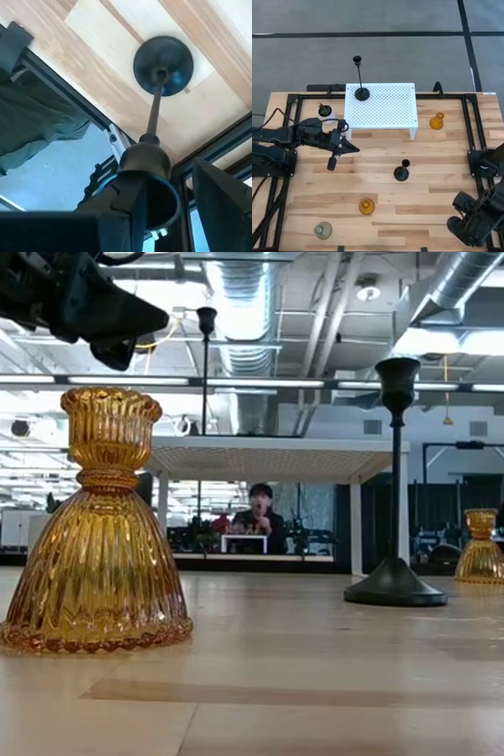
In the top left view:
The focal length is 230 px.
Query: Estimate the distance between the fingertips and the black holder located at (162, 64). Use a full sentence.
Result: The gap between the jaw tips and the black holder located at (162, 64) is about 6.3 in.
